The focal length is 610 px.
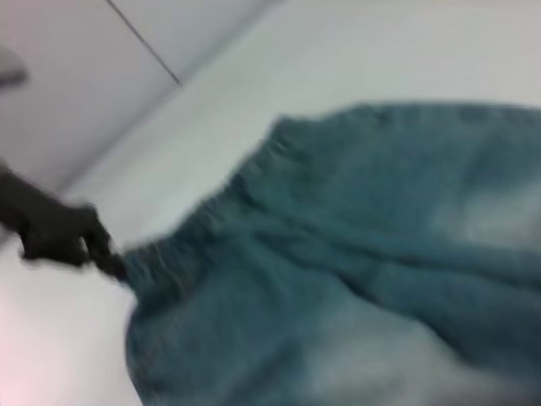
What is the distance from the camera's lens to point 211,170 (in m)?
0.660

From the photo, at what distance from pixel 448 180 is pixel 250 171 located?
191 mm

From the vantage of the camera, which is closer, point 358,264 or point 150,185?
point 358,264

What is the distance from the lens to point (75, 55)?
2.669 ft

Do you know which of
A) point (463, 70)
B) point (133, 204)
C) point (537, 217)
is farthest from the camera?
point (133, 204)

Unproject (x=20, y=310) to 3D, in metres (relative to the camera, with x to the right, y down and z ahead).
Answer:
(-0.276, 0.118, 0.692)

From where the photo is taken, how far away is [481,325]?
13.42 inches

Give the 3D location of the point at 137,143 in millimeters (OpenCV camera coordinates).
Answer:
(-180, -81, 834)

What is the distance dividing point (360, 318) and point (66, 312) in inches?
14.02

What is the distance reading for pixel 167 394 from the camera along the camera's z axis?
451 mm

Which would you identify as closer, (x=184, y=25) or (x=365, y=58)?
(x=365, y=58)

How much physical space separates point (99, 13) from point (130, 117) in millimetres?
148

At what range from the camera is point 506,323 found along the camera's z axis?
333 millimetres

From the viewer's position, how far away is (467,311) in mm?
351

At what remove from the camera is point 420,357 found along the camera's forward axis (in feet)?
1.148

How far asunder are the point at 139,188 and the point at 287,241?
0.307 metres

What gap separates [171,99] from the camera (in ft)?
2.884

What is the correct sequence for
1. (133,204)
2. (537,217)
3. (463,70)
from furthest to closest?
1. (133,204)
2. (463,70)
3. (537,217)

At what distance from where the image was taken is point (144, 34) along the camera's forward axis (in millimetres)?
847

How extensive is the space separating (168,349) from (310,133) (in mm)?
223

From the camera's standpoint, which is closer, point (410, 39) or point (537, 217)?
point (537, 217)

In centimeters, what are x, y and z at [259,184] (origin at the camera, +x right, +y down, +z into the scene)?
(-1.0, -1.7, 54.1)

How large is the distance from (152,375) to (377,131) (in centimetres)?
26.5
